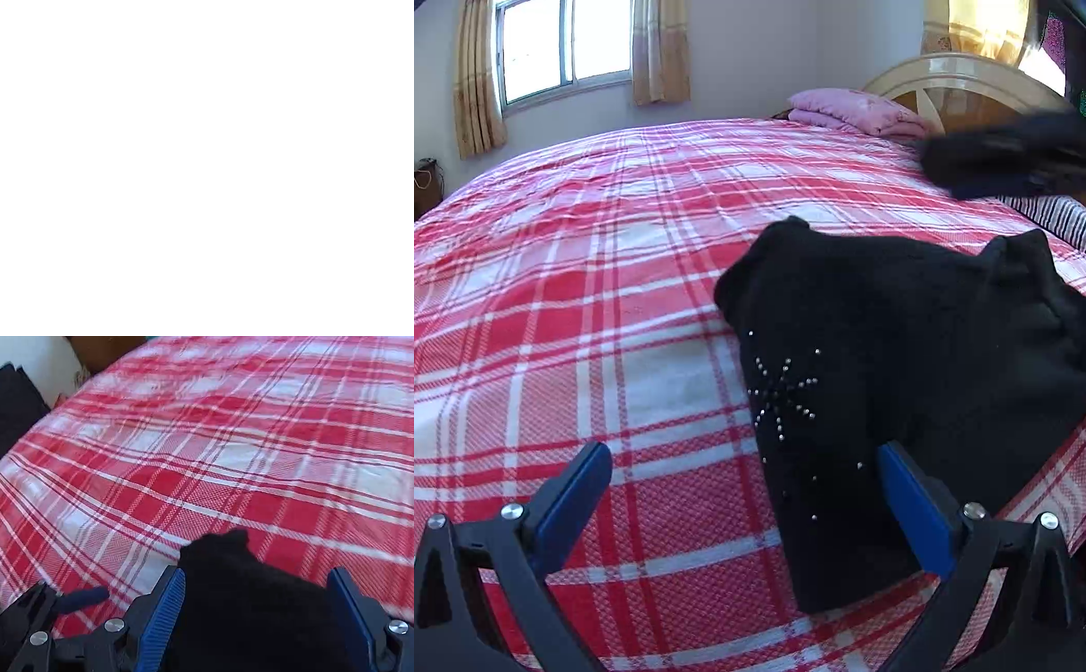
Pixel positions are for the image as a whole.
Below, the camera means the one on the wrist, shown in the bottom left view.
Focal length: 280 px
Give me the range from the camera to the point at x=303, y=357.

Approximately 447mm

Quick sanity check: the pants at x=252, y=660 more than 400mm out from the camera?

No

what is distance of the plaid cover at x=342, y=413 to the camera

Approximately 309mm

